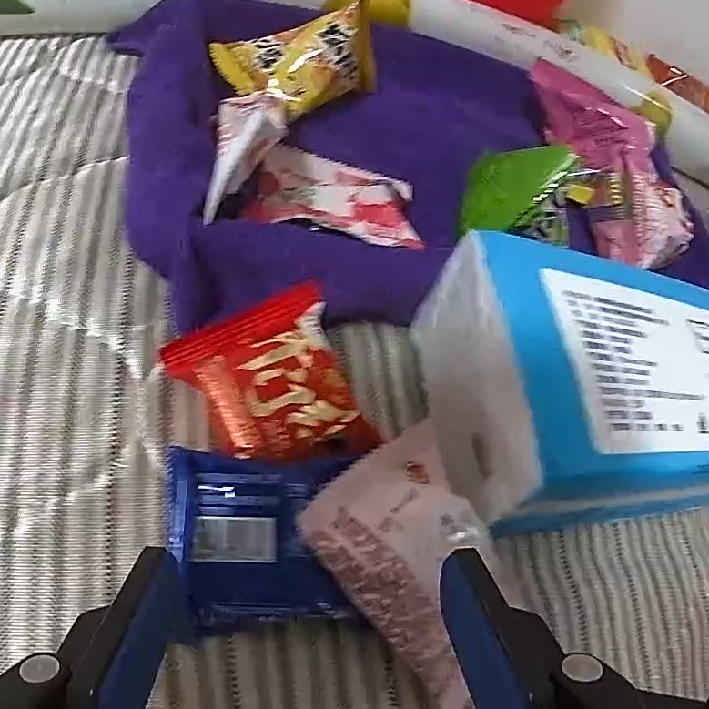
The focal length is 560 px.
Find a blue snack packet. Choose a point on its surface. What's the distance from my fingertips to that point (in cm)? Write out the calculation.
Where the fingertips would meet: at (309, 561), depth ≈ 13.1 cm
Blue snack packet: at (246, 562), depth ≈ 14.3 cm
Forward = object depth − fingertip depth = 14.3 − 13.1 = 1.2 cm
Right of the fingertips ≈ -1.7 cm
Down from the fingertips ≈ 0.4 cm
Straight-line distance = √(forward² + right² + down²) = √(1.2² + (-1.7)² + 0.4²) = 2.1 cm
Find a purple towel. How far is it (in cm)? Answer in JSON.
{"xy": [443, 102], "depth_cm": 30.4}
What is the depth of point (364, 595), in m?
0.14
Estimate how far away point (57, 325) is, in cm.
17.8
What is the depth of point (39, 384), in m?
0.17
